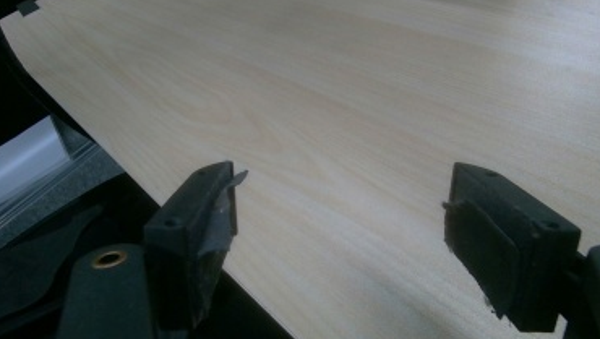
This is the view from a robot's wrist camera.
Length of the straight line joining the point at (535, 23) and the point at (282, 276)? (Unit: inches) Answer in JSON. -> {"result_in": 8.3}
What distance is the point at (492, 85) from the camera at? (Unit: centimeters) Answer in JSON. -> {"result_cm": 18.8}
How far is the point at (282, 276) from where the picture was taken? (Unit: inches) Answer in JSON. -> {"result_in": 6.0}
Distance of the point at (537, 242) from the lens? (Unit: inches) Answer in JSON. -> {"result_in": 2.6}
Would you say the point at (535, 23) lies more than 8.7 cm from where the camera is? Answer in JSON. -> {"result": true}
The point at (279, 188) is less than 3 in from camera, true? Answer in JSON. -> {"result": false}
